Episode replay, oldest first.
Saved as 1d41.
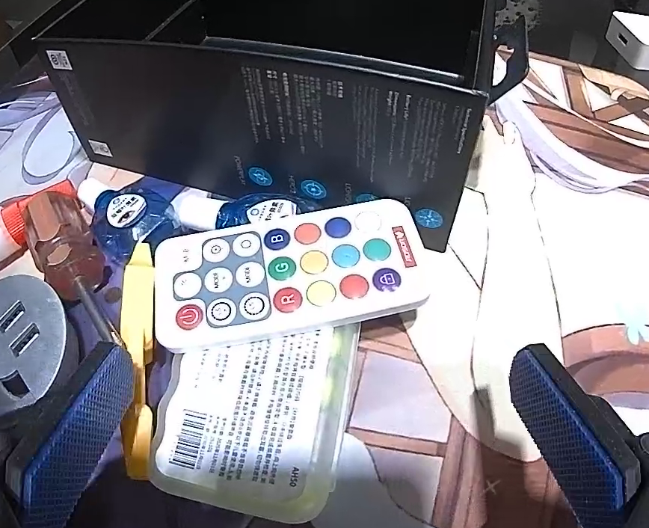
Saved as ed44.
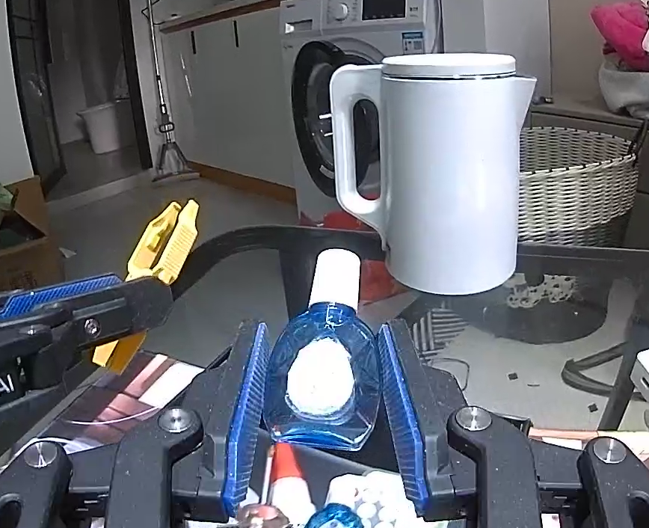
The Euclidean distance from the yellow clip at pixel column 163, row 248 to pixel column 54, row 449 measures 11.9 centimeters.
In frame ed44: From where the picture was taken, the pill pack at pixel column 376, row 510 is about 21.1 centimeters away.
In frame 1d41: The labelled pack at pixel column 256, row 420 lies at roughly 12.2 centimeters from the camera.
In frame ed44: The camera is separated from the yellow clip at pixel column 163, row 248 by 17.8 centimeters.
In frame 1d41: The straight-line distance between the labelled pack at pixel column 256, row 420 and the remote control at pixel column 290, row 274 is 4.5 centimeters.
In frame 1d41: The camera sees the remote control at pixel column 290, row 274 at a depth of 13.9 centimeters.
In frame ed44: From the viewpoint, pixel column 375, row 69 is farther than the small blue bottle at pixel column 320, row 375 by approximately 31.5 centimeters.
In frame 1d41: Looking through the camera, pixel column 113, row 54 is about 13.7 centimeters away.
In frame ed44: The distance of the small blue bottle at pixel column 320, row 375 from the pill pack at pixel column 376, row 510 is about 14.9 centimeters.
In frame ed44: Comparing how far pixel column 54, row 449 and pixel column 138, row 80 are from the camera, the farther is pixel column 138, row 80.
